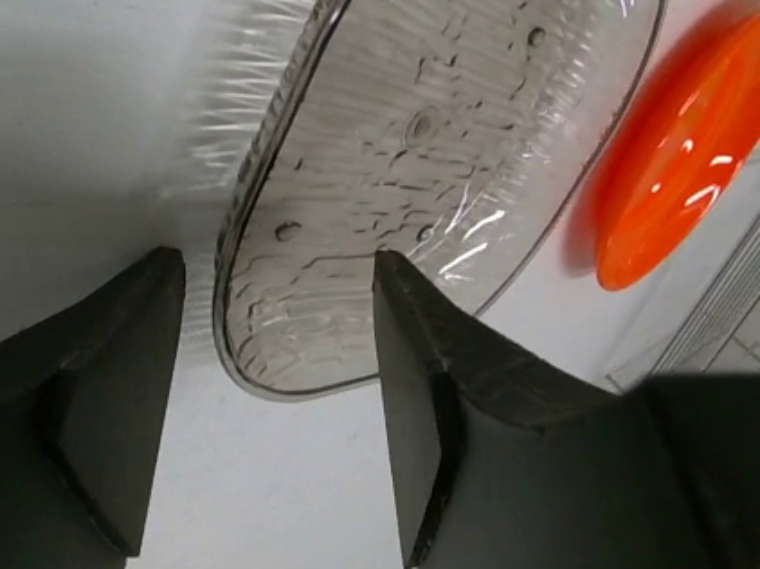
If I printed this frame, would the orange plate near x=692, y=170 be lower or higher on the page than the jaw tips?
higher
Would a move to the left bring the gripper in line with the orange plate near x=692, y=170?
no
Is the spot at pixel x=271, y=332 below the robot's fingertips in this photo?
yes
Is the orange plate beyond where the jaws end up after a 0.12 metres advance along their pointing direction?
yes
